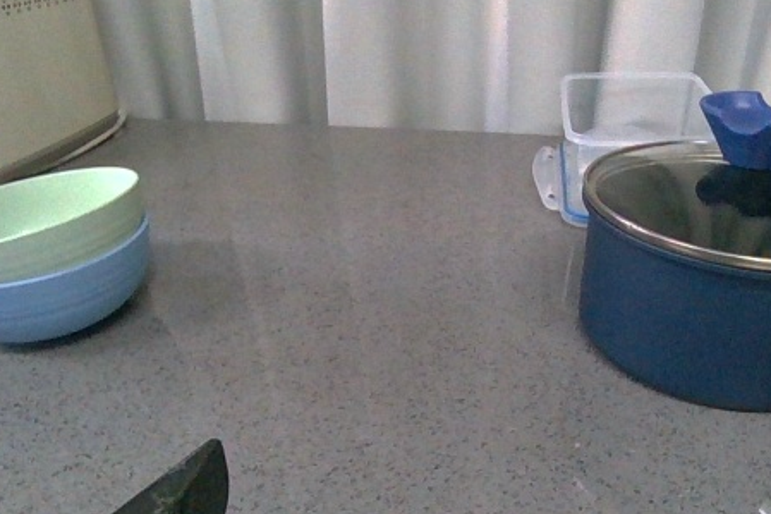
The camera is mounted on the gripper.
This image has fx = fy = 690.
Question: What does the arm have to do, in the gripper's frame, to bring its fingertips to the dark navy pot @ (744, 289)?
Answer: 12.9cm to the right; 8.0cm down; 19.9cm forward

